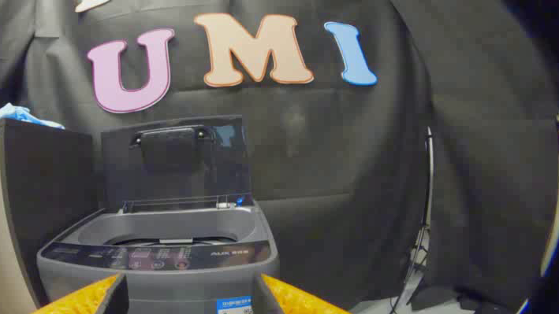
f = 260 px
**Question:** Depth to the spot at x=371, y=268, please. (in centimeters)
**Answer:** 86.7cm

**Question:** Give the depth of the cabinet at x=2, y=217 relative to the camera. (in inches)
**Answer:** 6.9in

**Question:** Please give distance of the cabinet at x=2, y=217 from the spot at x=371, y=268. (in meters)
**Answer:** 1.074m

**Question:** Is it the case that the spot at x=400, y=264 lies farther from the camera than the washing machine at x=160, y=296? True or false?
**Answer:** true

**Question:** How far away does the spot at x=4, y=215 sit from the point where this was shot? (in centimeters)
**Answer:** 17.6cm

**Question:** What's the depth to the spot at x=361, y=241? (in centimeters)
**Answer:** 83.7cm

